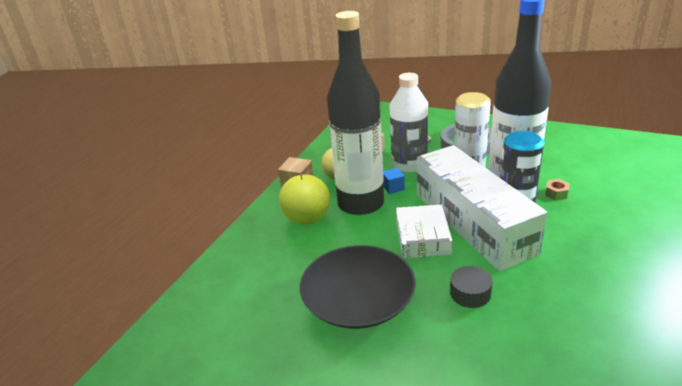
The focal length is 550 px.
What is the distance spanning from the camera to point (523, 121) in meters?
0.776

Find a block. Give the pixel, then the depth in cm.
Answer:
(393, 181), 89.1 cm

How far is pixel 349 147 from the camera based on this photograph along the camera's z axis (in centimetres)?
79.4

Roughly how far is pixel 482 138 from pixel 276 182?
0.358m

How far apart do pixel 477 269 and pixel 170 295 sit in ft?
1.340

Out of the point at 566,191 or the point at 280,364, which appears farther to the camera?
the point at 566,191

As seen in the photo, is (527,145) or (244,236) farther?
(244,236)

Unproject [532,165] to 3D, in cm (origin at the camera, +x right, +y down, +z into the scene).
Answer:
(25.9, -3.8, 74.4)

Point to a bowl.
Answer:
(357,286)

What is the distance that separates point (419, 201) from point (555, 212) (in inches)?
8.06

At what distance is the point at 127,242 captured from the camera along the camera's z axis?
2150 millimetres

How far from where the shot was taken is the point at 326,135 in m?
1.092

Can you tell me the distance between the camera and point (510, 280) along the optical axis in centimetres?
71.4

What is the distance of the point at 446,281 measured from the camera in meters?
0.721

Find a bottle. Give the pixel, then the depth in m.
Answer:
[408, 124], 0.902 m

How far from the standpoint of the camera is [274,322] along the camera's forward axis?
68.5 centimetres

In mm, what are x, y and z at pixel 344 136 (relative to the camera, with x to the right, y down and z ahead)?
(5, -81, 787)

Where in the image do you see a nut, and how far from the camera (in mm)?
[556, 189], 846 mm

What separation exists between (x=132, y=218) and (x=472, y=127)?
1794 mm

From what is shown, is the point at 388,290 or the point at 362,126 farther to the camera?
the point at 362,126

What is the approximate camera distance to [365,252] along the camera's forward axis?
74.4cm
